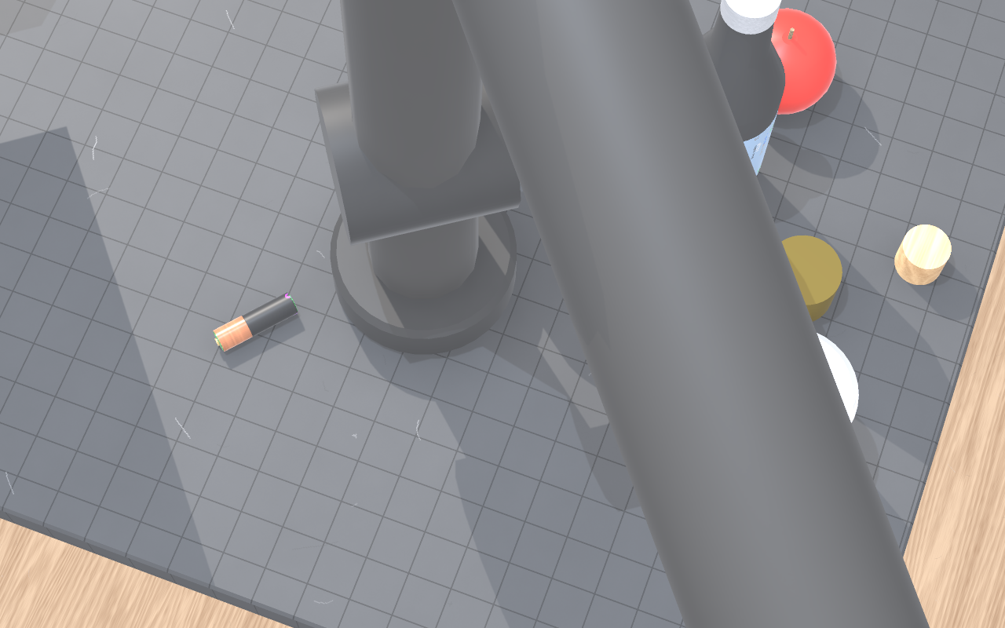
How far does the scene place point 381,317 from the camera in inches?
46.49

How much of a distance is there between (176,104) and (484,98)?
306 mm

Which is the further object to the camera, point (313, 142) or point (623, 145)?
point (313, 142)

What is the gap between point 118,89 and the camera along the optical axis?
4.168 ft

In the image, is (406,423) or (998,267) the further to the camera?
(998,267)

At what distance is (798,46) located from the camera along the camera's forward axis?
1.220 meters

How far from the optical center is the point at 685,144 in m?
0.556

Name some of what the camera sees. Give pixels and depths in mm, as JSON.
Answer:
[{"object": "battery", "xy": [255, 322], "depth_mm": 1201}]

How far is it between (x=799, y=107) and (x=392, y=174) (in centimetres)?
32.7

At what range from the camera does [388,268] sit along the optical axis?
1.154 metres

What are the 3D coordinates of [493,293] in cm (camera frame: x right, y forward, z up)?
(-0.5, 118.7, 1.2)

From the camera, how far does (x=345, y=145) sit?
1022mm

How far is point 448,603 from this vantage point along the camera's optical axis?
1157 mm

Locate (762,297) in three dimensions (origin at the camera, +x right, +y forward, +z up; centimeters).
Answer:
(7.1, 55.5, 0.5)

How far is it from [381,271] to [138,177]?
182 mm

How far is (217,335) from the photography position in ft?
3.929

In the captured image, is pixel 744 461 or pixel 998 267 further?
pixel 998 267

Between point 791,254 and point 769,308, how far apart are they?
0.653m
